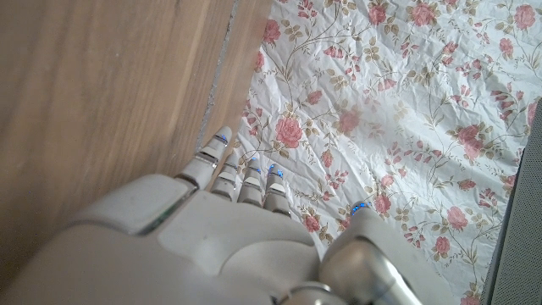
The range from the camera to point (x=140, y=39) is 12.4 cm.
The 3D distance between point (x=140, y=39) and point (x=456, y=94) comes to 73.7 cm.
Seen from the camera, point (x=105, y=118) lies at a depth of 11.4 cm.
